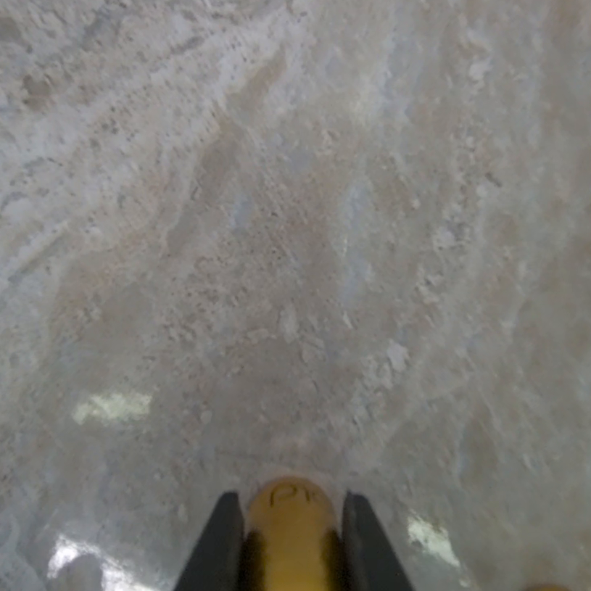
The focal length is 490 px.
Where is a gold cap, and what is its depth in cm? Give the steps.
Location: (289, 574)
Edges: (244, 575), (342, 575)
Size in pixels = 342 - 244 = 98 px
Actual size ≈ 1.6 cm
Depth = focal length × actual size / size in pixels = 490 × 1.6 / 98 = 8.0 cm
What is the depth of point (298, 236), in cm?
10.3
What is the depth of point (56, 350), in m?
0.10
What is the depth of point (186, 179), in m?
0.10
